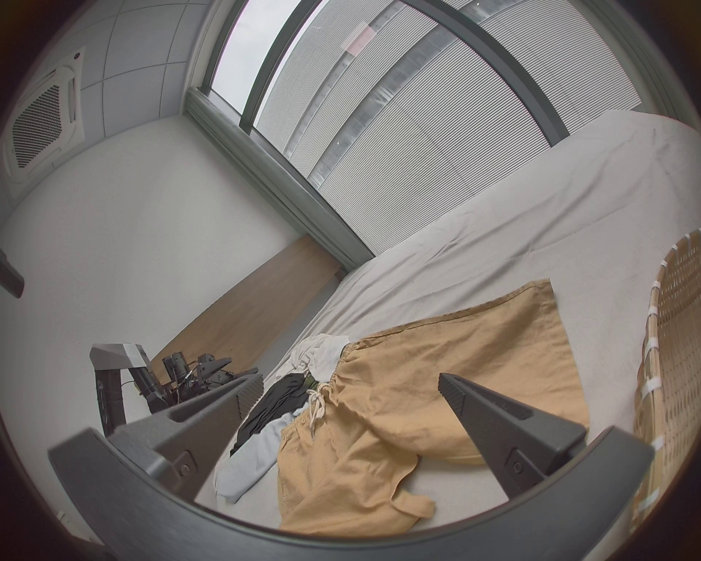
Camera distance of the spot at (314, 420)? -> 34 cm
Of the spot at (401, 381) and the spot at (362, 179), which sits deeper in the scene? -> the spot at (362, 179)
Check whether the distance from the camera to the spot at (466, 321) is below 40 cm. Yes or no? -> yes
Please identify which of the spot at (209, 338) and the spot at (353, 277) is nearest the camera. -> the spot at (209, 338)
Estimate the camera's range to the spot at (326, 296). -> 137 cm
Work out how far the spot at (353, 277) is from the spot at (209, 338). -> 92 cm
Q: distance between the spot at (401, 381) and the spot at (314, 420)? -> 23 cm
